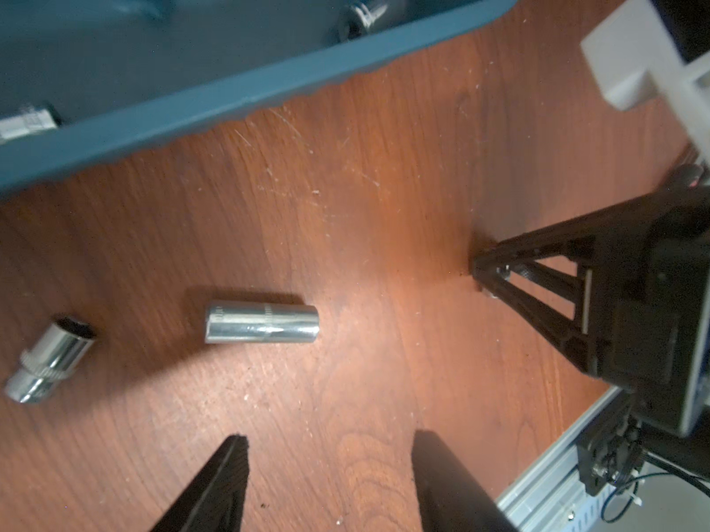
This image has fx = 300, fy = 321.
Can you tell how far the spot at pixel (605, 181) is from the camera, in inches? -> 10.4 in, roughly.
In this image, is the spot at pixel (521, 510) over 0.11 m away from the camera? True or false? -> true
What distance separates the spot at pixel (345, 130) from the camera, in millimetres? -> Its depth is about 147 mm.
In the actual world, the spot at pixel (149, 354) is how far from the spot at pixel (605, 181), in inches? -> roughly 13.5 in
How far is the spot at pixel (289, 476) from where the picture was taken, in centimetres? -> About 15.6 cm from the camera.
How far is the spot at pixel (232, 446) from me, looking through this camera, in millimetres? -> 81 mm or so.
